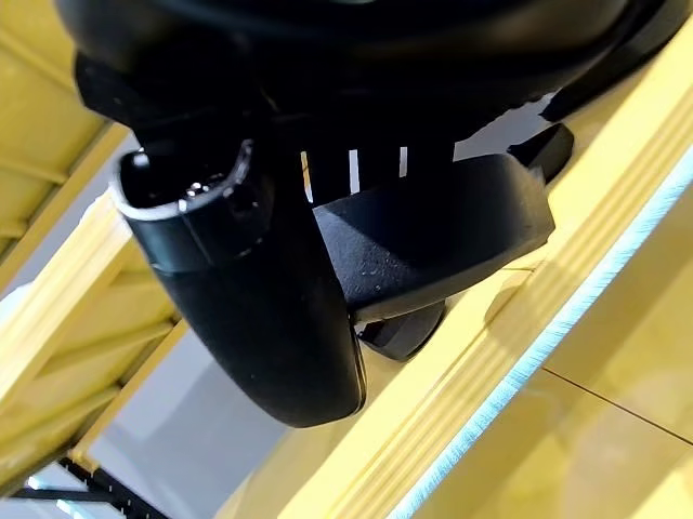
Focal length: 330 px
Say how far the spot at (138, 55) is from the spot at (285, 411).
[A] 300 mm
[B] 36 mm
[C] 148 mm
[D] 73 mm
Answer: D
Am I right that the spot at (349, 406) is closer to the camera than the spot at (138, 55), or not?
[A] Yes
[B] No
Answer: B
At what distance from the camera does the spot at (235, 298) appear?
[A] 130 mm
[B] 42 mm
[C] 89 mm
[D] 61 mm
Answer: D
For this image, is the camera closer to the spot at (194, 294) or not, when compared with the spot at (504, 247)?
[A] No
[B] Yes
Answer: B
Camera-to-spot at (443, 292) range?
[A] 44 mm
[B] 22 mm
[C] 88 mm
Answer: C
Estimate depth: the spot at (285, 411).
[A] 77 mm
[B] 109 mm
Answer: A
